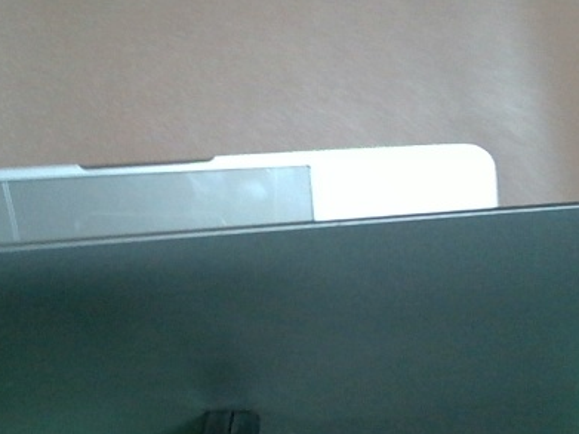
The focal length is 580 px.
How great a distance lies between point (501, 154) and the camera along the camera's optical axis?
0.890ft

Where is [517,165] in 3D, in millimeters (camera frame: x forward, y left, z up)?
(273, -107, 24)

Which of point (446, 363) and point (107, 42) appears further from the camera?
point (107, 42)

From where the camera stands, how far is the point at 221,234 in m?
0.128

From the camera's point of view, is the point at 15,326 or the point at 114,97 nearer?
the point at 15,326

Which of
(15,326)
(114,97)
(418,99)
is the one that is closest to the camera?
(15,326)

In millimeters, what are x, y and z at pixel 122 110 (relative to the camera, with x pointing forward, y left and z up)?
(237, 70, 44)

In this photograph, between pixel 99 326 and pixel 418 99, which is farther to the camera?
pixel 418 99

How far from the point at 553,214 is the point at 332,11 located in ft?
0.517

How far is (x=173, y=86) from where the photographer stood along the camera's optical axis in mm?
241

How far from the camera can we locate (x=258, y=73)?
0.249m

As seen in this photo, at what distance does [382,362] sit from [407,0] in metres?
0.182

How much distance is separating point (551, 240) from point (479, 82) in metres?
0.151

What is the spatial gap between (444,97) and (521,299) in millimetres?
144

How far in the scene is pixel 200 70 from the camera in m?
0.244

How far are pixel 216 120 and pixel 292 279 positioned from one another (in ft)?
0.417

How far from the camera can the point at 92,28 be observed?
0.772ft

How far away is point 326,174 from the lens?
25.2cm

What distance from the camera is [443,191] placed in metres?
0.262

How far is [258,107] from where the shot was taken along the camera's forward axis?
0.816ft

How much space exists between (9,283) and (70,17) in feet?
0.482

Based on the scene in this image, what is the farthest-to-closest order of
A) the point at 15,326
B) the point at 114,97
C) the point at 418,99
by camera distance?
the point at 418,99
the point at 114,97
the point at 15,326

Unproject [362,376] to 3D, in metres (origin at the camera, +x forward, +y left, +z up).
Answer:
(0.149, -0.019, -0.042)
